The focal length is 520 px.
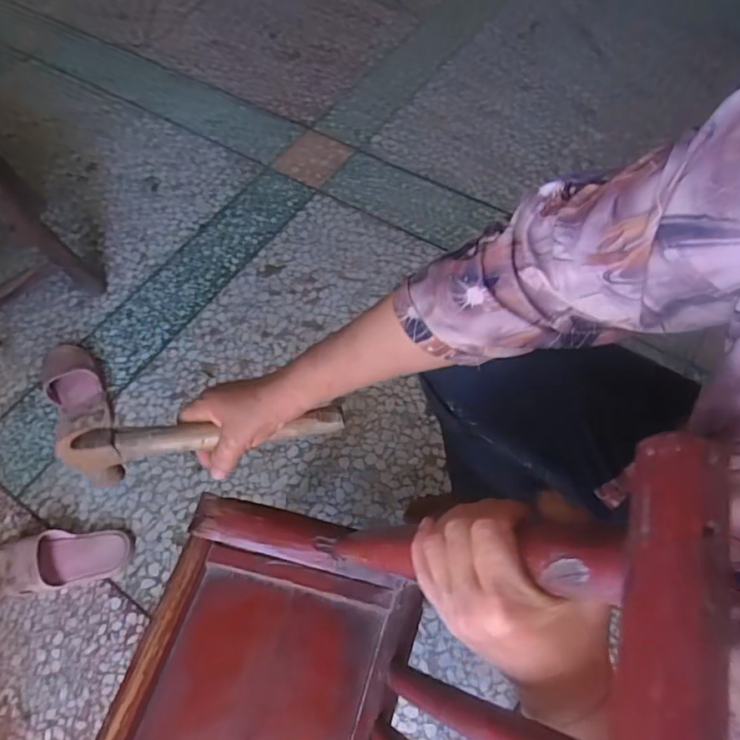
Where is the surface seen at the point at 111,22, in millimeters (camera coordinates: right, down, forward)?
(-709, -963, 1583)

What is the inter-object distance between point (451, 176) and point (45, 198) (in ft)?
3.052

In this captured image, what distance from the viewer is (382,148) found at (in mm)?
1239

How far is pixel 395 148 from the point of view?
123.3 centimetres

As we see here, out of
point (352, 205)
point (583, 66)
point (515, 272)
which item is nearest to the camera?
point (515, 272)

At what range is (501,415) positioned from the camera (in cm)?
49.4

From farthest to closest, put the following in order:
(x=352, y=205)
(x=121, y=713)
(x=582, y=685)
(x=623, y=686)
(x=352, y=205) → (x=121, y=713) → (x=582, y=685) → (x=623, y=686)

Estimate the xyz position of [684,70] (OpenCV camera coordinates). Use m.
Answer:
(0.779, -0.737, 1.248)

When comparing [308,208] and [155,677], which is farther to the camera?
[308,208]

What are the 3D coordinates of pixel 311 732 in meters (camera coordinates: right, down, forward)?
(-0.051, 0.328, 0.460)

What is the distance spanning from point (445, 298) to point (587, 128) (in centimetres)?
106.3

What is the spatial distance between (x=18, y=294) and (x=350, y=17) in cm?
109.8

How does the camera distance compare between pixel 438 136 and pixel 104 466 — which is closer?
pixel 104 466

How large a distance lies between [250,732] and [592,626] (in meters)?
0.362

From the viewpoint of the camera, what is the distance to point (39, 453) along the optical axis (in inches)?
37.98

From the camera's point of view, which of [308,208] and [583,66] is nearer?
[308,208]

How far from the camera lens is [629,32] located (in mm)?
1373

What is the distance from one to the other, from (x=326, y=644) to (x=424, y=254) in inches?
30.84

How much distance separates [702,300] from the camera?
0.923 feet

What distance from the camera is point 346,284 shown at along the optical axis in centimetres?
106.5

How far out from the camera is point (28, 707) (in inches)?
29.90

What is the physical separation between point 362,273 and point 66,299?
607mm

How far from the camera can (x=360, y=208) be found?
1.153 meters
